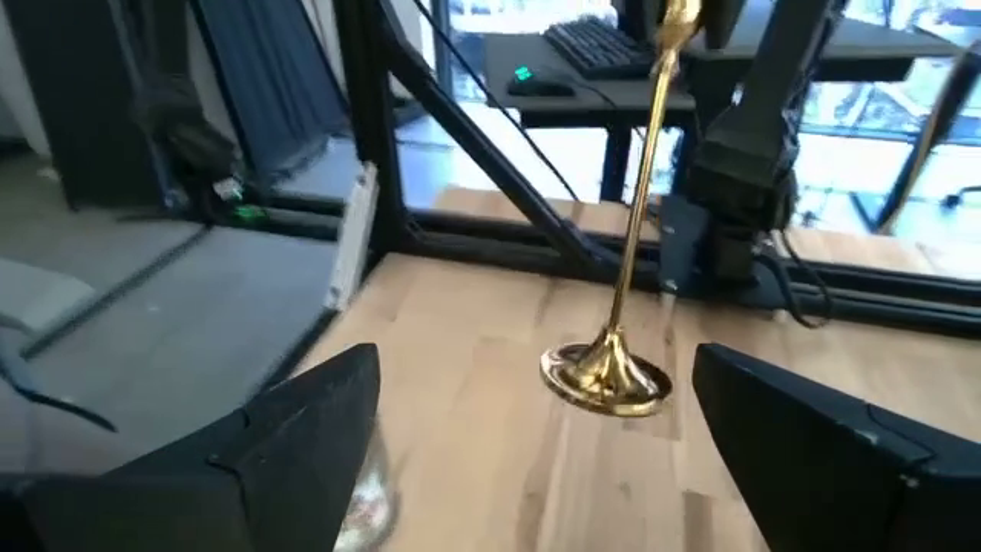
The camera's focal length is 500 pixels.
**What is the forward (approach-axis) distance from the jaw tips to the gold holder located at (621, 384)?**
98 millimetres.

**pointing line of jaws within 50 millimetres of the gold holder
Reply YES or NO.**
NO.

